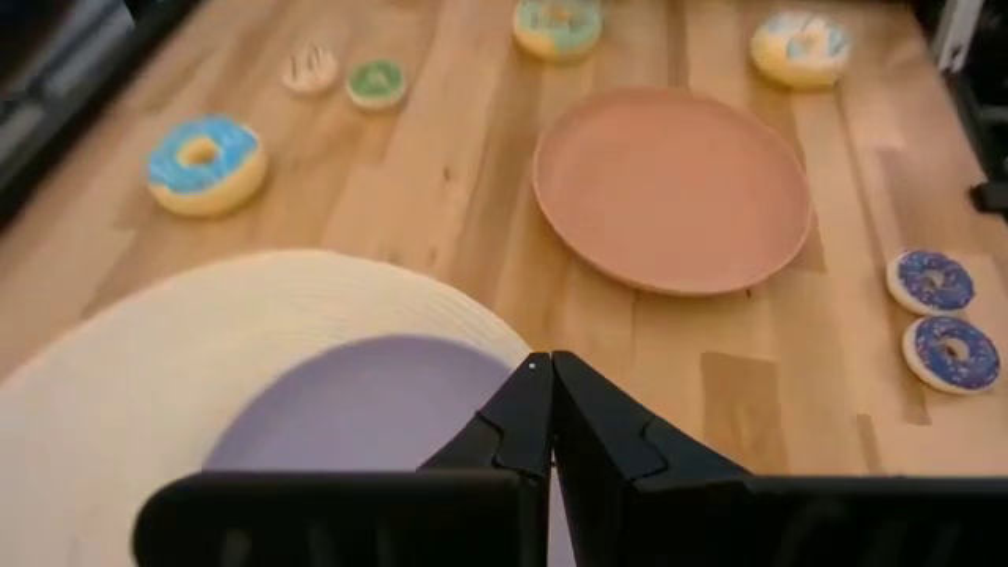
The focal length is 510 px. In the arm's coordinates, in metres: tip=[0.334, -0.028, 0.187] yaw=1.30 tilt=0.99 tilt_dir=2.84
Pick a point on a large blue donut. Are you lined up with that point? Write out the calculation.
Large blue donut: pixel (186, 180)
Where the gripper would land if it went straight down: (513, 544)
Gap right in the picture ≈ -0.224 m
Gap up in the picture ≈ 0.218 m
Picture right, in the arm's axes = (cos(yaw), sin(yaw)) = (cos(1.30), sin(1.30)) = (0.267, 0.964)
Picture up, in the arm's axes = (-sin(yaw), cos(yaw)) = (-0.964, 0.267)
Move = gap right × picture right + gap up × picture up = -0.224 × (0.267, 0.964) + 0.218 × (-0.964, 0.267) = (-0.270, -0.158) m
Goal = tip + move = (0.334, -0.028) + (-0.270, -0.158) = (0.064, -0.186) m
Length of the move = √((-0.270)² + (-0.158)²) = 0.313 m
Lined up (within 0.02 m)? 0.313 ≥ 0.02, so no
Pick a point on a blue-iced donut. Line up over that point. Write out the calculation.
Blue-iced donut: pixel (930, 281)
Where the gripper would land if it went straight down: (513, 544)
Gap right in the picture ≈ 0.275 m
Gap up in the picture ≈ 0.151 m
Picture right, in the arm's axes = (cos(yaw), sin(yaw)) = (cos(1.30), sin(1.30)) = (0.267, 0.964)
Picture up, in the arm's axes = (-sin(yaw), cos(yaw)) = (-0.964, 0.267)
Move = gap right × picture right + gap up × picture up = 0.275 × (0.267, 0.964) + 0.151 × (-0.964, 0.267) = (-0.072, 0.305) m
Goal = tip + move = (0.334, -0.028) + (-0.072, 0.305) = (0.262, 0.277) m
Length of the move = √((-0.072)² + 0.305²) = 0.313 m
Lined up before the move (within 0.02 m)? 0.313 ≥ 0.02, so no
